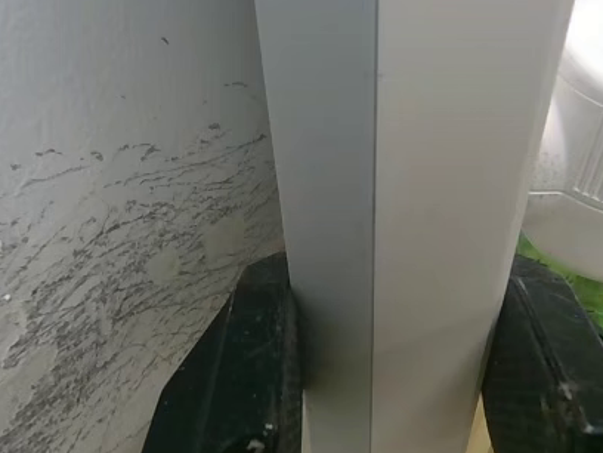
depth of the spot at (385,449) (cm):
9
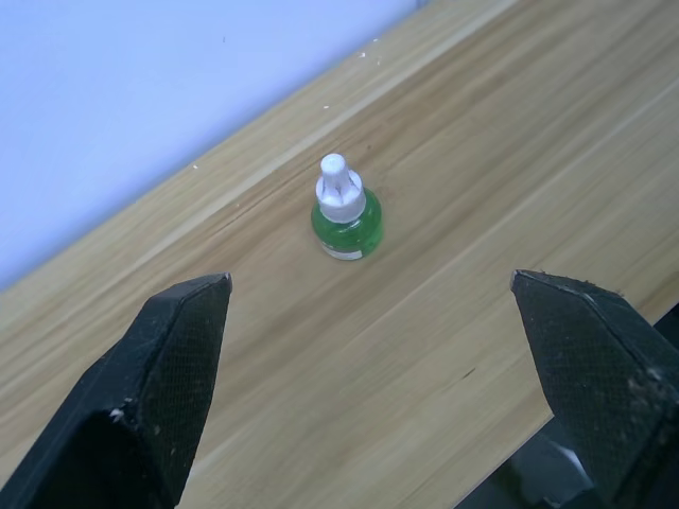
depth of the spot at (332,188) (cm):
21
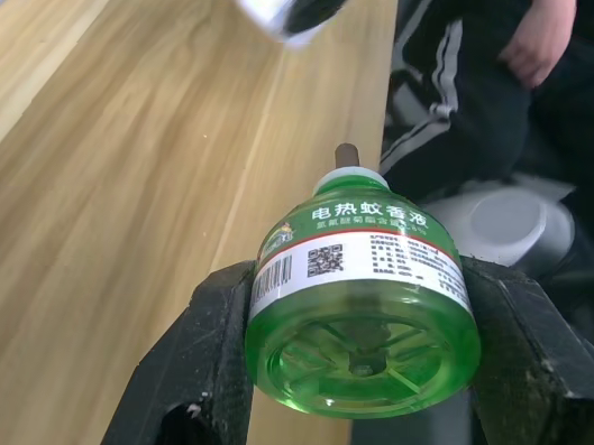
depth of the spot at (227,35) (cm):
37
